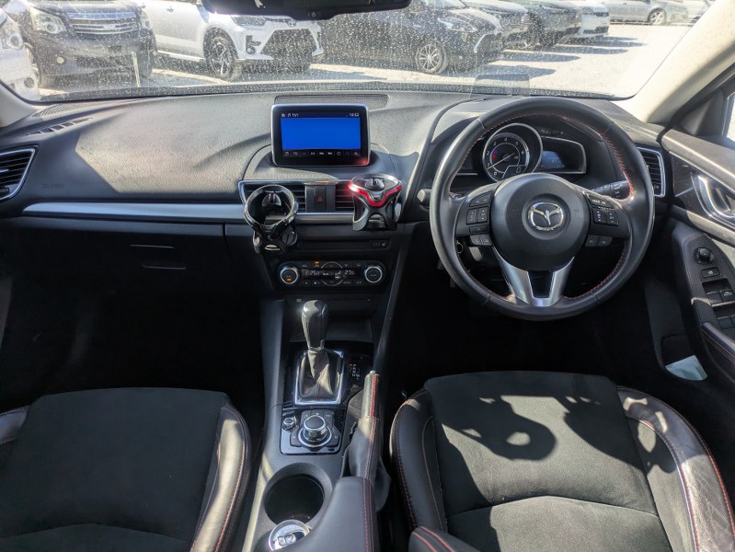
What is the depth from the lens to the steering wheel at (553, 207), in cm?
90.1
